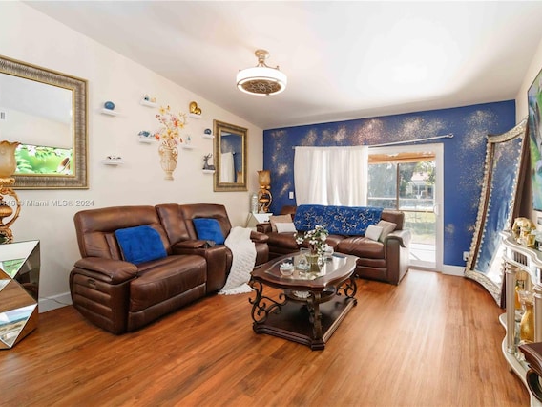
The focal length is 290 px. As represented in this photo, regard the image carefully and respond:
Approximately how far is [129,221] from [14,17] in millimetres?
2183

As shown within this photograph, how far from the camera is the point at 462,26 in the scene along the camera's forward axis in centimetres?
240

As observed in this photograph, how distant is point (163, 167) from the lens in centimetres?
413

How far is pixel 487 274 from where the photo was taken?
11.4ft

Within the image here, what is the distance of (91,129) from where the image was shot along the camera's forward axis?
133 inches

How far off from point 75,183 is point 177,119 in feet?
5.45

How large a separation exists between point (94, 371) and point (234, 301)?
1.47 metres

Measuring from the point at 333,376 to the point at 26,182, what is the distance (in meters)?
3.27

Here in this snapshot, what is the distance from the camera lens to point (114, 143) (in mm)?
3587

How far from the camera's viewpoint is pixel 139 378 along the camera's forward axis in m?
1.89

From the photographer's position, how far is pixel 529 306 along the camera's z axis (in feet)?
6.39

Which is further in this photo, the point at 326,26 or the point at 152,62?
the point at 152,62

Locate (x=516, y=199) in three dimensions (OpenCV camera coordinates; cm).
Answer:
(251, -4, 290)

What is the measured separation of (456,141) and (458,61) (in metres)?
1.53

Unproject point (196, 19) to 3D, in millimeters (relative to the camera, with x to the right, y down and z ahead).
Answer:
(-704, -1733, 2741)

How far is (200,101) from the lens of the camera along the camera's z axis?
4621 mm

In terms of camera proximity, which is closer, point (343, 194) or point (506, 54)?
point (506, 54)

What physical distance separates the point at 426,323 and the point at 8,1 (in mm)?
4882

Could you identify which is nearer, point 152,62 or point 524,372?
point 524,372

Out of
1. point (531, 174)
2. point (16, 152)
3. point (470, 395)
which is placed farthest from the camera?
point (16, 152)

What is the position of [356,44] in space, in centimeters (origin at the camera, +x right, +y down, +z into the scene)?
(83, -155, 280)

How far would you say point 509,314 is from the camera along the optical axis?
2.04 meters

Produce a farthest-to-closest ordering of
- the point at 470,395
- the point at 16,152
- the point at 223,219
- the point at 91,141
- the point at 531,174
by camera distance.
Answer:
the point at 223,219, the point at 91,141, the point at 16,152, the point at 531,174, the point at 470,395
